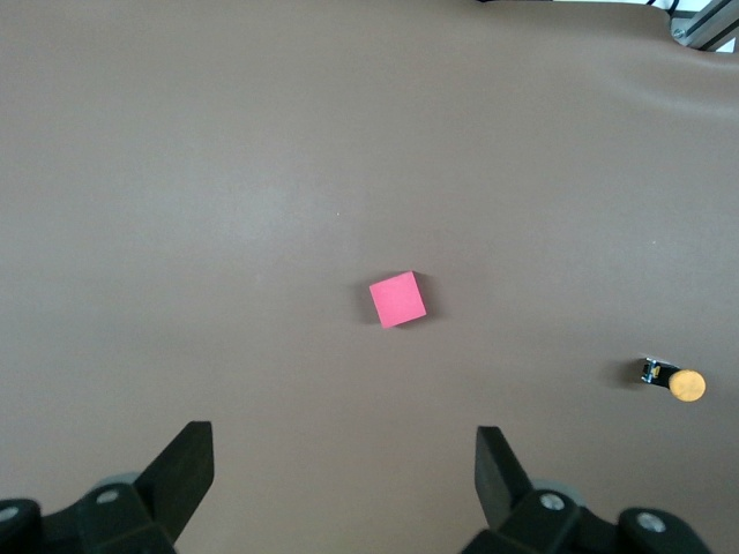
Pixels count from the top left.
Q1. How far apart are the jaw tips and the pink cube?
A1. 41.8 centimetres.

